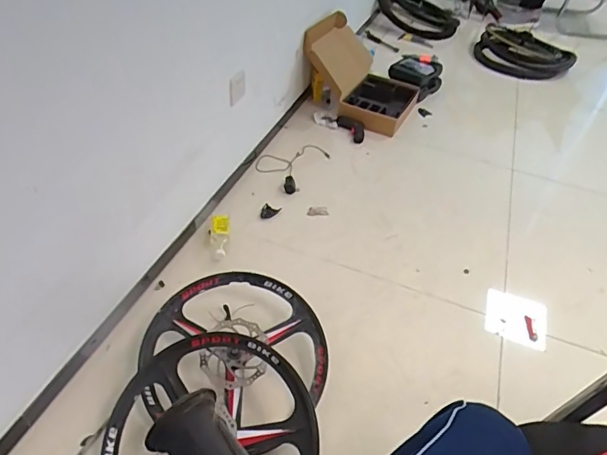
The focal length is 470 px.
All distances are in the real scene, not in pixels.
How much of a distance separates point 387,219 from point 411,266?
7.82 inches

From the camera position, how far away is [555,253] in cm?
156.7

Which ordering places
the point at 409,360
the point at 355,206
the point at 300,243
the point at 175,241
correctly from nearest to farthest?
the point at 409,360 < the point at 175,241 < the point at 300,243 < the point at 355,206

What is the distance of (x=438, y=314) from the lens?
1.273 metres

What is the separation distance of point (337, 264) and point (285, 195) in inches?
13.92

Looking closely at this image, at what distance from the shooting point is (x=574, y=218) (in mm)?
1630

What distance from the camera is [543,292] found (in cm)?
145.9

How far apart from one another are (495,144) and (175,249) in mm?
1458

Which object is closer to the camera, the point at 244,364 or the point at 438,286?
the point at 244,364

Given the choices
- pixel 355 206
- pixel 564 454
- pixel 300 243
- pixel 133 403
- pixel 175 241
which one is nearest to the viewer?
pixel 564 454

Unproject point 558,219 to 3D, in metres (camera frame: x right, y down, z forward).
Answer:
(0.915, -0.028, 1.679)

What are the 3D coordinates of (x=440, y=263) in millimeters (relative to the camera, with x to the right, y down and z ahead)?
(423, 111, 1445)

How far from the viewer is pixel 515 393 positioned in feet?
3.767

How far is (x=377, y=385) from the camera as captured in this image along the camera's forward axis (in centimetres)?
115.9

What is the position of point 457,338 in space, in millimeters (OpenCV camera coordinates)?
(406, 292, 1235)

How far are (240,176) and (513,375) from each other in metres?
1.063

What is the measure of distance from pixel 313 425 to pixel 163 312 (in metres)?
0.468

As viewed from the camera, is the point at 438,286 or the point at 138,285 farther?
the point at 438,286

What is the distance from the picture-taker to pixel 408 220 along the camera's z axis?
5.059ft

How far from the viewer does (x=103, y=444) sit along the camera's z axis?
92.4cm

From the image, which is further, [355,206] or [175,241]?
[355,206]

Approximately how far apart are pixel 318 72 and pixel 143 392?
149.4 cm

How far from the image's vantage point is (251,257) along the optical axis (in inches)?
55.97
